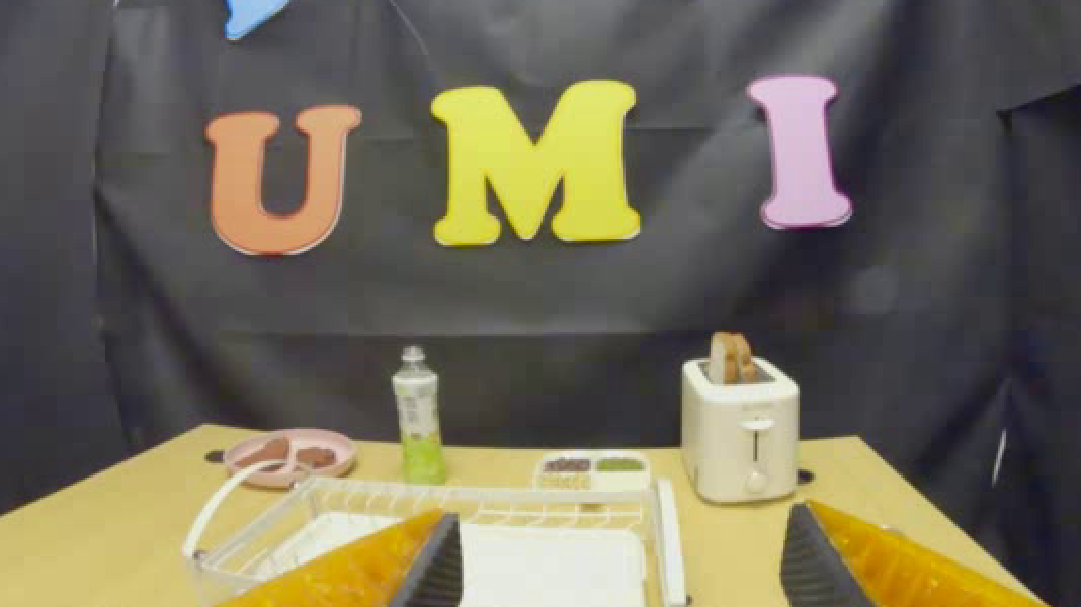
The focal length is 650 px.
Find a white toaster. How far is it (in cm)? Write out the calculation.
Position in the image: (741, 427)
Edge pixels: (683, 431), (797, 428)
Apparent size = sqrt((797 - 683)^2 + (431 - 428)^2) = 114 px
Actual size: about 13.5 cm
Distance = focal length * actual size / apparent size = 650 * 13.5 / 114 = 77.0 cm
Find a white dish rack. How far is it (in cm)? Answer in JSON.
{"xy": [549, 575], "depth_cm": 54.7}
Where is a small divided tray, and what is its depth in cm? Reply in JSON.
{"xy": [596, 470], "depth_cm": 85.7}
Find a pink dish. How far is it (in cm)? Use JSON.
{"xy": [304, 452], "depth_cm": 87.3}
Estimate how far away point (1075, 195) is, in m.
0.850
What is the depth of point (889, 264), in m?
1.089
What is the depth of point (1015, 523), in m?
0.928
